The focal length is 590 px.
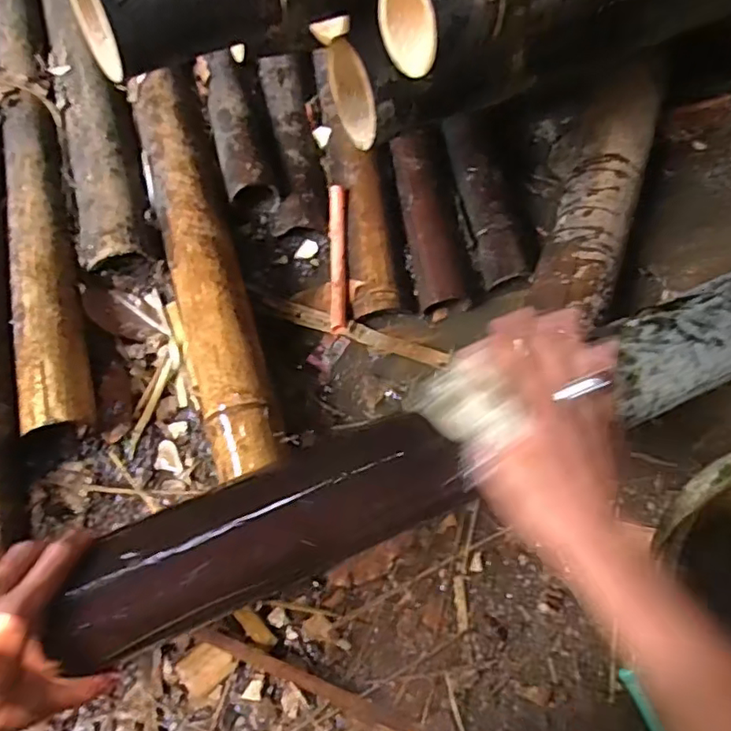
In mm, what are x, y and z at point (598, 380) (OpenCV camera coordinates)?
(175, 12, 446)

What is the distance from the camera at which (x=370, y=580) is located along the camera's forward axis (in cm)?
60.8

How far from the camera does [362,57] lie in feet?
1.67

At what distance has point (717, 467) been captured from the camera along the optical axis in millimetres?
474

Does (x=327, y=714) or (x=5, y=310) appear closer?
(x=327, y=714)

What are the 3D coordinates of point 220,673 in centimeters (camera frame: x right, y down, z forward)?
(-13.7, 29.1, 55.9)

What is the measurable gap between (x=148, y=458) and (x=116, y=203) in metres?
0.29

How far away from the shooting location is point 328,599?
1.955ft

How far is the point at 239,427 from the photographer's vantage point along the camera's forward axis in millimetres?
584

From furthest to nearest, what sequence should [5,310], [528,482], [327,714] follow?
[5,310]
[327,714]
[528,482]

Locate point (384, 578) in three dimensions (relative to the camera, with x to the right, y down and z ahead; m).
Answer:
(0.020, 0.220, 0.610)

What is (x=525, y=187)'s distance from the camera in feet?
2.70

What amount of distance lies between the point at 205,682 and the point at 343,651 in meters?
0.13

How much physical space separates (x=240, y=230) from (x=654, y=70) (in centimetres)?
61.6

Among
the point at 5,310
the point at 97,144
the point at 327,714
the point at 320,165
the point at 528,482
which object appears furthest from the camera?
the point at 320,165

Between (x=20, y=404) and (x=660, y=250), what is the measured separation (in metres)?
0.77

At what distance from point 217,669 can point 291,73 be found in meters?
0.72

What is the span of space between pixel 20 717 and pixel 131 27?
0.44m

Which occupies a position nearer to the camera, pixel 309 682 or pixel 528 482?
pixel 528 482

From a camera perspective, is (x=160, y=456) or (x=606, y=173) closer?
(x=160, y=456)

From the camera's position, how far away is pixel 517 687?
567mm

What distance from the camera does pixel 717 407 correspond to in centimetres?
70.5

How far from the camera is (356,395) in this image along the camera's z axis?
0.69 meters
